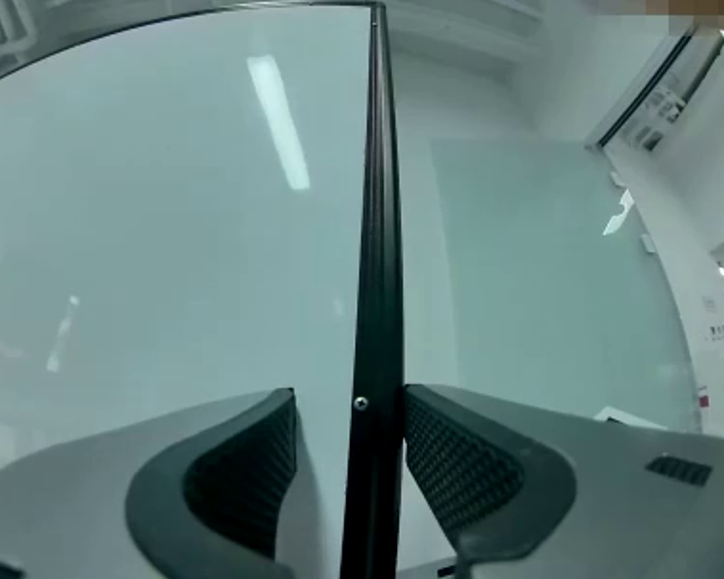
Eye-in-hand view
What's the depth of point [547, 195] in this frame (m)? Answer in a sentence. In camera coordinates, point [547, 195] has a depth of 0.984 m.
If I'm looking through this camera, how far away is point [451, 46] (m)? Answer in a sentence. In this image, the depth of point [451, 46] is roughly 1.237 m.
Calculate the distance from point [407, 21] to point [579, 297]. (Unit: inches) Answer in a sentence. Between point [407, 21] and point [579, 297], the distance is 60.1 in.
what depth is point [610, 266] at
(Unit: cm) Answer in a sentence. The camera is separated from point [610, 266] by 87.8 cm.
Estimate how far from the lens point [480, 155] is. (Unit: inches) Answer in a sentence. Looking through the camera, point [480, 155] is about 42.0 in away.
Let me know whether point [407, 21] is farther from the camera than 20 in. Yes
